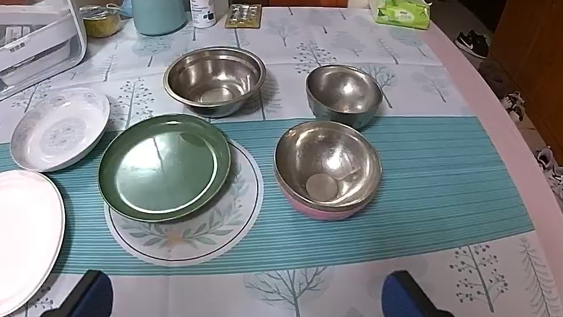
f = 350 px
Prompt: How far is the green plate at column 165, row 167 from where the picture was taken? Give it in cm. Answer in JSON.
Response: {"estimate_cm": 44.6}

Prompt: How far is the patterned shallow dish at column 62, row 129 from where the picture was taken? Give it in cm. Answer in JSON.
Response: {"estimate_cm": 50.1}

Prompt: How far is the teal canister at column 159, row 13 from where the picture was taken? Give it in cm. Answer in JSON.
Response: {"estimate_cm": 62.5}

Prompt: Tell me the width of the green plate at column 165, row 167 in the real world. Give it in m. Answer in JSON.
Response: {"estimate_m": 0.176}

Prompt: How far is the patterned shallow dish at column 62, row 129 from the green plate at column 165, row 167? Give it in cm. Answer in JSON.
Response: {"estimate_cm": 21.0}

